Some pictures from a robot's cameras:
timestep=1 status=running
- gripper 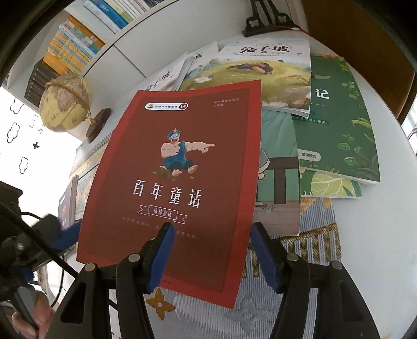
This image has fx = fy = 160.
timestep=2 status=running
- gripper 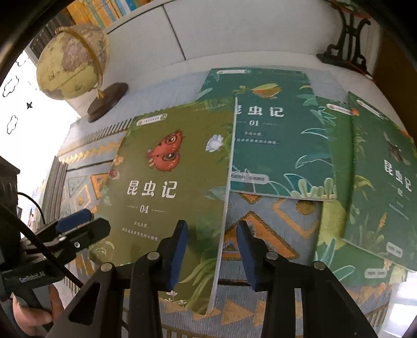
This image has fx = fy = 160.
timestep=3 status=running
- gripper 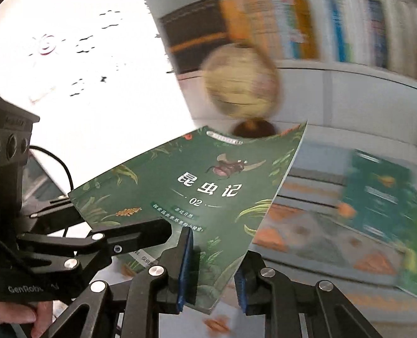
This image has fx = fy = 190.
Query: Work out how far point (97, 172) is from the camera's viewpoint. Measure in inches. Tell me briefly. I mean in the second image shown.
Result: Roughly 8 inches.
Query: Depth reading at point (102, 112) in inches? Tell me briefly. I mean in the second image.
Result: 11 inches or so.
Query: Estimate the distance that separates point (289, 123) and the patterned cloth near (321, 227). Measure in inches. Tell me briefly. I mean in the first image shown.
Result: My estimate is 4 inches.
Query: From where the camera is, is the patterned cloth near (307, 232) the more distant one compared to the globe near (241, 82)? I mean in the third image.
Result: No
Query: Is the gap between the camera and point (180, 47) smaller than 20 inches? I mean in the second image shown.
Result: Yes
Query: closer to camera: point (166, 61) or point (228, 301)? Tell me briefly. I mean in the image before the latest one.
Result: Point (228, 301) is nearer.
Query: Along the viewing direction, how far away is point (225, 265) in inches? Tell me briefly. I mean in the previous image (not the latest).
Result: Roughly 5 inches from the viewpoint.
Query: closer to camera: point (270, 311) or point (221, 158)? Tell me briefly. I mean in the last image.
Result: Point (270, 311), by the look of it.
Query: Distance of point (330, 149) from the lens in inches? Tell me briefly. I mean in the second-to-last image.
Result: The depth is 5 inches.
